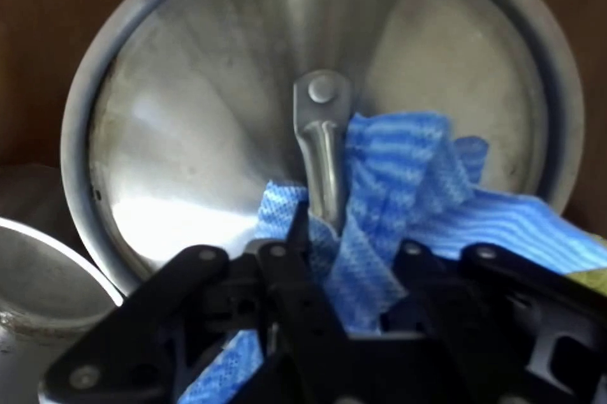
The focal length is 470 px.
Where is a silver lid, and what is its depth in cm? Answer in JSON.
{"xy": [208, 155], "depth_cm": 18.2}
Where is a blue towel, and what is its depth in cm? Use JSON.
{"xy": [391, 161], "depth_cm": 14.9}
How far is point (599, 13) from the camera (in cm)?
23.4
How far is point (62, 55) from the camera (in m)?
0.257
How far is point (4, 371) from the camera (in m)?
0.307
